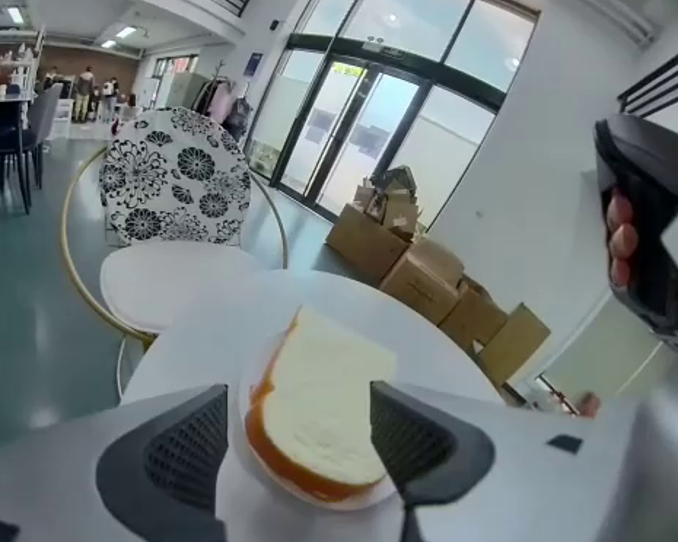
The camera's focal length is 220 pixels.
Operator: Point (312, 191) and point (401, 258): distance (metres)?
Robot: 2.05 m
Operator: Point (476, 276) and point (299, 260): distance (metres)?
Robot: 2.09 m
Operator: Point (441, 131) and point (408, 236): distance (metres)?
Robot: 1.64 m
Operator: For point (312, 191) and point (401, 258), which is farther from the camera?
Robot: point (312, 191)
